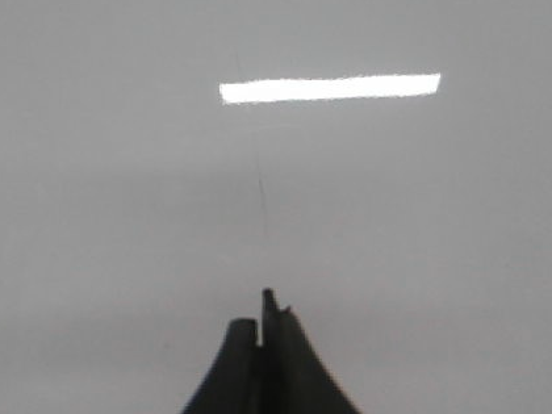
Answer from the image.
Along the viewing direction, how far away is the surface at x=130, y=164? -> The range from the camera to the surface at x=130, y=164 is 30 centimeters.
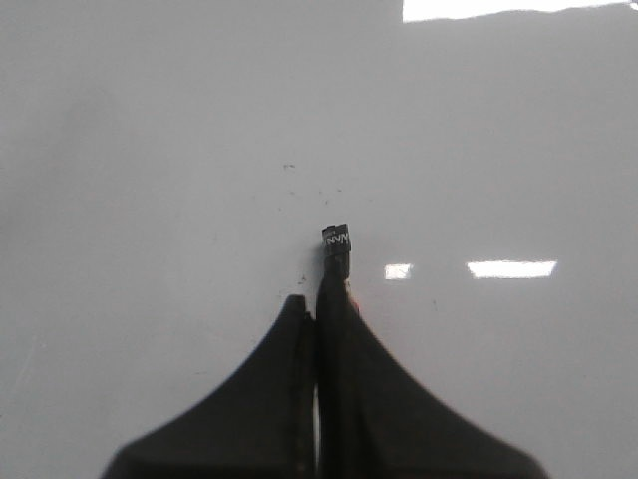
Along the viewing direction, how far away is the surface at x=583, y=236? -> The range from the camera to the surface at x=583, y=236 is 37 centimeters.
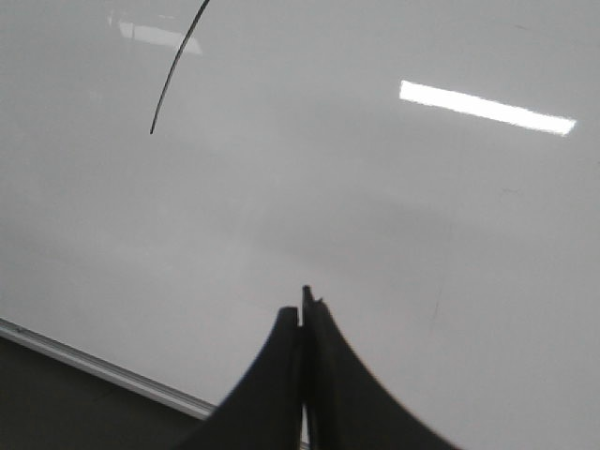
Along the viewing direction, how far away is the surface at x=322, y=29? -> The range from the camera to the surface at x=322, y=29 is 33 centimeters.
